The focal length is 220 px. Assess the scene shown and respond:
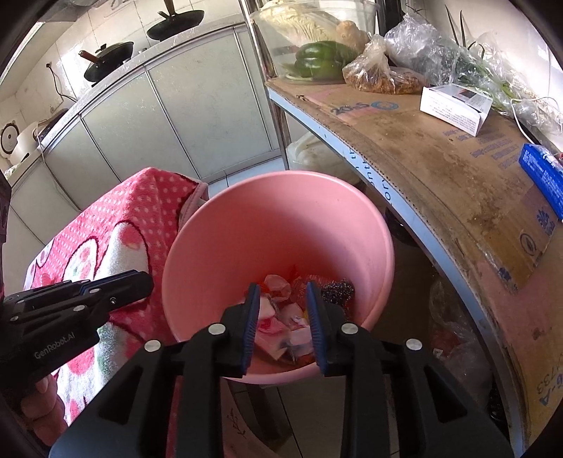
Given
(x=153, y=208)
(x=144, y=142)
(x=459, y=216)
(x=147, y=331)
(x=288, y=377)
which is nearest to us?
(x=459, y=216)

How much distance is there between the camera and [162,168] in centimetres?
92.5

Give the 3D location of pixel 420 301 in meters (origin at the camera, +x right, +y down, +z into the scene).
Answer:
(0.301, 0.150, 0.386)

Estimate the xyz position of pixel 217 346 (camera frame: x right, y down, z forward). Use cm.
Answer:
(-2.4, 4.1, 6.9)

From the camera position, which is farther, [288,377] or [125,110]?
[125,110]

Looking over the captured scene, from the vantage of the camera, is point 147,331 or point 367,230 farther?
point 367,230

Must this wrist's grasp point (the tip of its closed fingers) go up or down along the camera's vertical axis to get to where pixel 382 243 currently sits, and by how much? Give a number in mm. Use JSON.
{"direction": "up", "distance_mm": 27}

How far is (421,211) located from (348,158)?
123 mm

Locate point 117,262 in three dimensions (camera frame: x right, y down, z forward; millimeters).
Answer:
(-164, 29, 168)

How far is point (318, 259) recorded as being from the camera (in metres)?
0.344

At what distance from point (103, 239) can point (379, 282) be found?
0.325 m

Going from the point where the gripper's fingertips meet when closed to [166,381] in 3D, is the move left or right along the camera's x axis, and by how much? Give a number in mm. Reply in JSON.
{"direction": "left", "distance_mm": 42}

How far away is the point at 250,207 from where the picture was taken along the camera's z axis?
10.91 inches

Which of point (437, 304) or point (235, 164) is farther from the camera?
point (235, 164)

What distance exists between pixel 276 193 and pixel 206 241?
0.344ft

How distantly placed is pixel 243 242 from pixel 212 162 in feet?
2.770

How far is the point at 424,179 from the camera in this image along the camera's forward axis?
0.116 metres

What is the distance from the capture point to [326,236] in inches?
11.64

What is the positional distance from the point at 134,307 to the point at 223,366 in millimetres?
147

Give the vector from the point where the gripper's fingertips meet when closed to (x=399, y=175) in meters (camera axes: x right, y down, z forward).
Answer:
(0.079, -0.076, 0.001)

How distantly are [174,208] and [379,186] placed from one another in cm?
28.2

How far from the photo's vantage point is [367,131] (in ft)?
0.534

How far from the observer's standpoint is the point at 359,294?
0.278 metres

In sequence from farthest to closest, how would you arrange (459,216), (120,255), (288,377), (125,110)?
(125,110), (120,255), (288,377), (459,216)

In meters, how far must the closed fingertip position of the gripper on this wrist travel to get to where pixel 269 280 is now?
0.232

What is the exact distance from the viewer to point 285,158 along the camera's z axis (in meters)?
0.584

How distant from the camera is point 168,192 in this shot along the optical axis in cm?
30.0
